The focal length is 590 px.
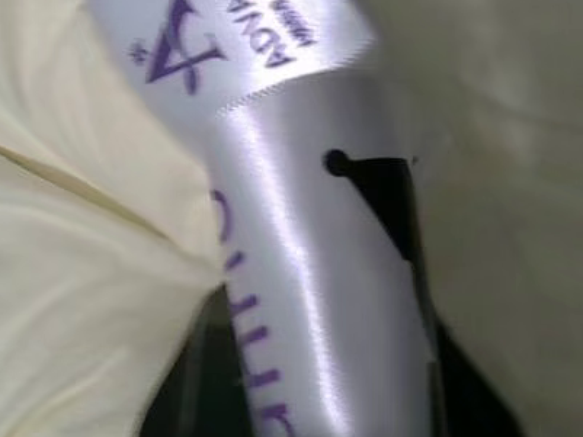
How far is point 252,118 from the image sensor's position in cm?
6.7

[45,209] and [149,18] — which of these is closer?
[149,18]

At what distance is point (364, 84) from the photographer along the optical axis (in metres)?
0.07

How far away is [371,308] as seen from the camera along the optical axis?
2.55 inches

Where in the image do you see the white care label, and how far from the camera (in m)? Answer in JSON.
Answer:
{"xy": [276, 208], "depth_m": 0.065}

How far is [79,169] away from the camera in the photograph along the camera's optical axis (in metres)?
0.11

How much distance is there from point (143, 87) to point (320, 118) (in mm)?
25

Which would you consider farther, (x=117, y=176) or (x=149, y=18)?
(x=117, y=176)

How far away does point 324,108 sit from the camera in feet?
0.22

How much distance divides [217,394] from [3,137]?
0.08 m

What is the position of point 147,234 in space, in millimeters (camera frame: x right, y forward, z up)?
(-27, 109, -3)

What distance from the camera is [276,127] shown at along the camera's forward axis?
66mm

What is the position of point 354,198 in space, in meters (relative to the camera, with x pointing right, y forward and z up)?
(0.007, 0.066, 0.002)

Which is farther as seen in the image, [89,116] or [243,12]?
[89,116]

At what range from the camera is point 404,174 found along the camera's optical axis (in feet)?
0.23

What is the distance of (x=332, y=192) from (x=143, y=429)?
0.04 metres

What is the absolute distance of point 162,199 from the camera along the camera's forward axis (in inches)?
4.07
